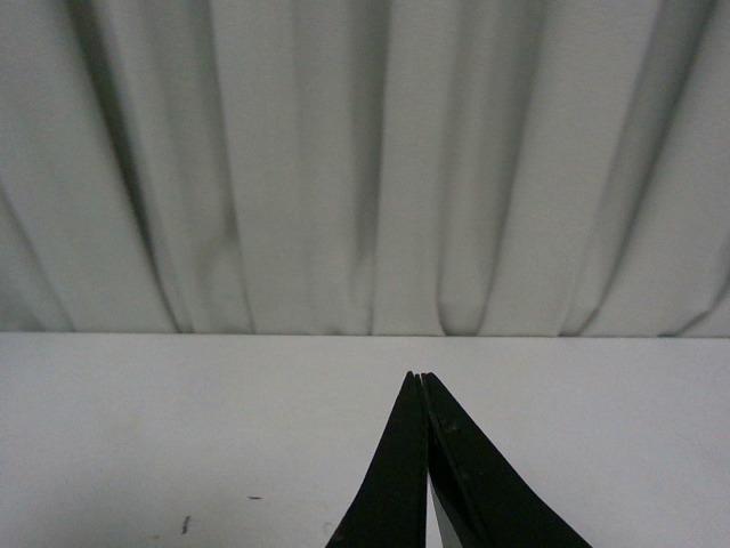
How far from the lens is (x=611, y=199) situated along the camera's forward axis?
1.425 feet

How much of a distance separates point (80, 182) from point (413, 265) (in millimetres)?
335

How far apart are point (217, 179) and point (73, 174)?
132 mm

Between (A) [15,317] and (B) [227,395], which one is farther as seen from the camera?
(A) [15,317]

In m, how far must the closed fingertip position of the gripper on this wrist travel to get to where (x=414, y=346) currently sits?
0.445

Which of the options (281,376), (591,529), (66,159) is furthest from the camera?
(281,376)

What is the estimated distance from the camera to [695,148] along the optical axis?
38.5cm

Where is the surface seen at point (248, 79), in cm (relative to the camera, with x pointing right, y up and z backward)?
(-9.6, 16.4, -37.1)

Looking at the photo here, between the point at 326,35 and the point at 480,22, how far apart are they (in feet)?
0.398

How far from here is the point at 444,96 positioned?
0.371 meters

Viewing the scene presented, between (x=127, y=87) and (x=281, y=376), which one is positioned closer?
(x=127, y=87)

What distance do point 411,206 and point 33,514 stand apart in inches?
16.26

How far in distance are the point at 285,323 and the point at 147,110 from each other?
26.8 cm

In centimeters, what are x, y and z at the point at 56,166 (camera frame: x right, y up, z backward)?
(-28.9, 10.6, -42.1)

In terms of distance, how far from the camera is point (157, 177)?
1.409 ft

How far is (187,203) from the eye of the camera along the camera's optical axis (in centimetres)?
45.3

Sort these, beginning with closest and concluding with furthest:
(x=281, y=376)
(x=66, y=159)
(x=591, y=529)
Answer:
1. (x=591, y=529)
2. (x=66, y=159)
3. (x=281, y=376)

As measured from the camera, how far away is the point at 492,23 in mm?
355

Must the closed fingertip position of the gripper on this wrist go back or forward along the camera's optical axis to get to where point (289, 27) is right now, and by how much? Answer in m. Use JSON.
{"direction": "forward", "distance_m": 0.248}

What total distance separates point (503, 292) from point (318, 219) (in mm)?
214

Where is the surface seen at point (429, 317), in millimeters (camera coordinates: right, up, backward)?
(74, -44, -526)

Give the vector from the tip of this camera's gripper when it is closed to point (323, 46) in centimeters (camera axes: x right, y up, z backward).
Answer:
(-4.2, 20.9, -26.2)

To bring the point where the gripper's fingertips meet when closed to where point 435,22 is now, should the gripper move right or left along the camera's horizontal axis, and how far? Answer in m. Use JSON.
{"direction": "right", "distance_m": 0.044}

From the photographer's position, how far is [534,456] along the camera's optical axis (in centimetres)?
41.2

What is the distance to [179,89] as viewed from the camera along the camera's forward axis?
1.288 feet

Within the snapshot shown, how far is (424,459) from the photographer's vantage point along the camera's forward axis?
0.072m
